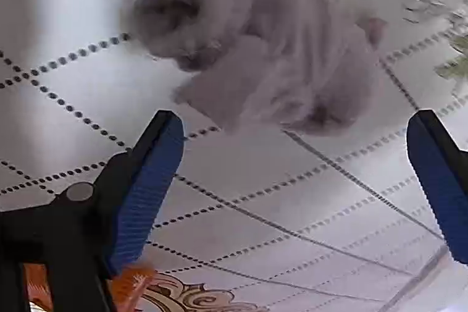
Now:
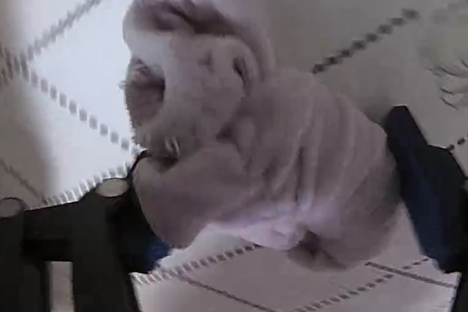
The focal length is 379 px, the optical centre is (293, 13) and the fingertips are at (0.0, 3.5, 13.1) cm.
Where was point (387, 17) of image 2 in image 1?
out of view
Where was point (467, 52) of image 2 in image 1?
out of view
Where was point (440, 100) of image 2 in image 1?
[400, 13]
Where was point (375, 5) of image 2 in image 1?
out of view
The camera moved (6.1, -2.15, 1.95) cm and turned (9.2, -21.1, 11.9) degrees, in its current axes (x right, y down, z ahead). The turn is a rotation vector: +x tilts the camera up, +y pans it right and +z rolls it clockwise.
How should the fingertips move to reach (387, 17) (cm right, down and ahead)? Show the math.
In image 1: out of view, so can't triangulate
Estimated depth ≈ 11.9 cm
Right of the camera = (x − centre x) × depth ÷ focal length = (387 − 293) × 11.9 ÷ 379 = 3.0 cm
Down from the camera = (y − centre y) × depth ÷ focal length = (17 − 13) × 11.9 ÷ 379 = 0.1 cm
Offset = (right, down, depth) − fingertips = (3.0, 0.1, 11.9) − (0.0, 3.5, 13.1) = (3.0, -3.4, -1.2) cm
Between the fingers? no
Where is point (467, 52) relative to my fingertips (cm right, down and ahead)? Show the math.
In image 1: out of view, so can't triangulate
Estimated depth ≈ 12.3 cm
Right of the camera ≈ 6.1 cm
Down from the camera ≈ 1.4 cm
Offset = (right, down, depth) − fingertips = (6.1, 1.4, 12.3) − (0.0, 3.5, 13.1) = (6.1, -2.1, -0.8) cm
Between the fingers? no
